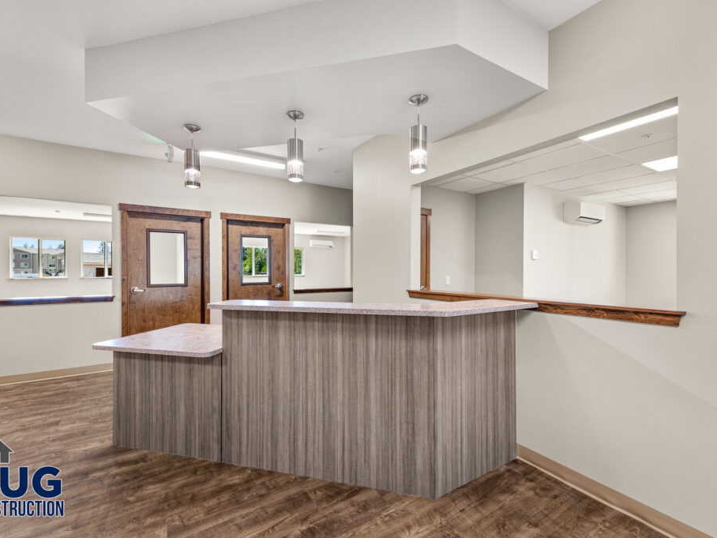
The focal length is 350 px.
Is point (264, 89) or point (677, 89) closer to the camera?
point (677, 89)

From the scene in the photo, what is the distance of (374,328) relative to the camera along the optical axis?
195 cm

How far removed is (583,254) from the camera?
4.88m

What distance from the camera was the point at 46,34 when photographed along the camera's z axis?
2085 mm

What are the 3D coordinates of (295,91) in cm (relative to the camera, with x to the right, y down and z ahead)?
(-40, -113, 221)

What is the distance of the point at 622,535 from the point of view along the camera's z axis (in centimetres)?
167

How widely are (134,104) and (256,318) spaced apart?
1.69 meters

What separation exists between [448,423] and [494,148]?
6.27 ft

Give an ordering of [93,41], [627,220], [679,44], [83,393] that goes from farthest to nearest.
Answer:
1. [627,220]
2. [83,393]
3. [93,41]
4. [679,44]

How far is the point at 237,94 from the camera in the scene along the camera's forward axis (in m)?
2.21

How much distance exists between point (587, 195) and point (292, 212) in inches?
164

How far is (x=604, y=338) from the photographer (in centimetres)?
196

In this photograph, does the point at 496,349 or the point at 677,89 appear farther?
the point at 496,349

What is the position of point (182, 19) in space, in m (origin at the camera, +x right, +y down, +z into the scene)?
(-1.03, -1.46, 2.02)

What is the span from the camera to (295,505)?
5.92 feet

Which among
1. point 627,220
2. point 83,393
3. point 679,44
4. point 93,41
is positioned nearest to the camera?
point 679,44

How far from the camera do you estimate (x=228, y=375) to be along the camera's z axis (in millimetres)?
2174

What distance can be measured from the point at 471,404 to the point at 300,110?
222 cm

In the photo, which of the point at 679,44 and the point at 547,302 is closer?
the point at 679,44

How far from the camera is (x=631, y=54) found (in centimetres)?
187

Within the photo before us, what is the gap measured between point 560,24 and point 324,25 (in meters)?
1.46

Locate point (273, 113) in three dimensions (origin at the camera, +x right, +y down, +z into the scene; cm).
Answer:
(-62, -112, 250)

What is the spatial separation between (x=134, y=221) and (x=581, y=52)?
4749 millimetres
